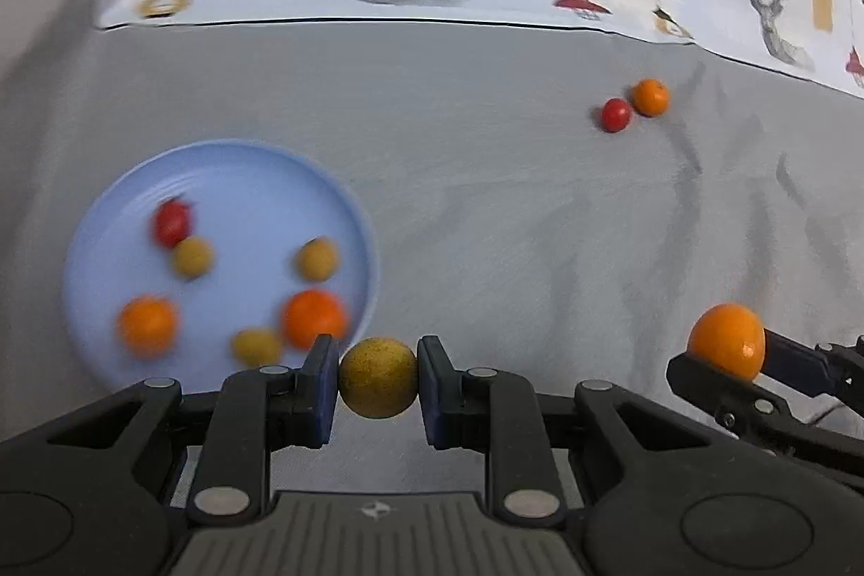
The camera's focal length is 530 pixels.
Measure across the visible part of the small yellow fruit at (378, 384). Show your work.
Physical size ≈ 2.2 cm
Opposite edges: (378, 337), (378, 419)
Apparent size = 419 − 337 = 82 px
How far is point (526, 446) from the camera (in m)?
0.07
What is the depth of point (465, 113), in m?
0.44
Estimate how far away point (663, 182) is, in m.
0.42
